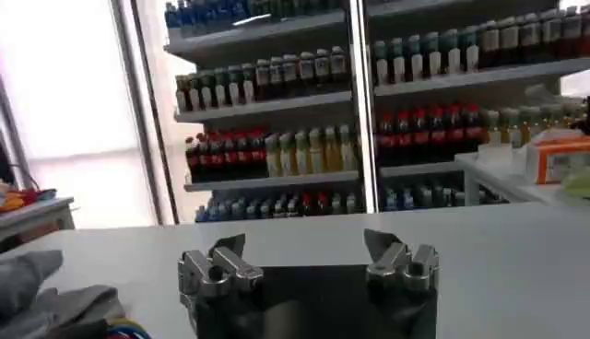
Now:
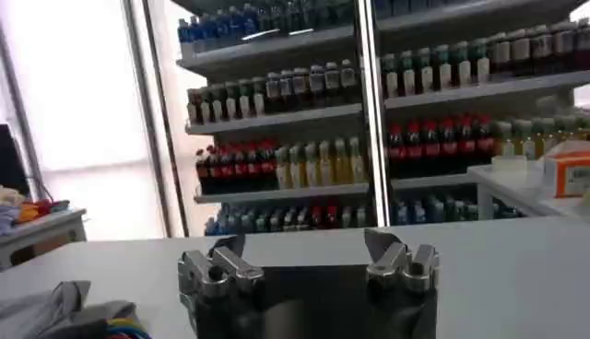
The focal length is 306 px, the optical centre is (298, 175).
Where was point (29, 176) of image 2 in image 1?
[14, 164]
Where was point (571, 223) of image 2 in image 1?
[549, 209]
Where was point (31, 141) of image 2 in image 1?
[16, 132]
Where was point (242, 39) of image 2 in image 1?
[232, 24]
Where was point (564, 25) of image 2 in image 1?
[552, 13]
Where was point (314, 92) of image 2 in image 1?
[304, 79]
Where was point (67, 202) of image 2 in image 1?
[54, 190]
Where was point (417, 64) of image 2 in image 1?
[407, 52]
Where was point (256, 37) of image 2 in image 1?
[246, 22]
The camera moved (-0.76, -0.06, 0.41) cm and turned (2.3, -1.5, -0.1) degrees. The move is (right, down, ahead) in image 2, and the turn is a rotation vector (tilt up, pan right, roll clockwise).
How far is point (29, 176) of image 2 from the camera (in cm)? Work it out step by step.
Match in image 1: (14, 164)
Lens distortion: small
With the camera's turn undone = (14, 164) rotated by (-2.3, 1.5, 0.1) degrees = (29, 176)
Disparity in x = 29 - 29 = 0 px, too small to triangulate
Depth by eye ~ 259.4 cm
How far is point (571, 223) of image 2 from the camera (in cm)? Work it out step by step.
Match in image 1: (549, 209)
Lens distortion: small
With the camera's turn undone = (549, 209) rotated by (-2.3, 1.5, 0.1) degrees = (564, 223)
Disparity in x = 564 - 571 = -7 px, too small to triangulate
Depth by eye ~ 56.1 cm
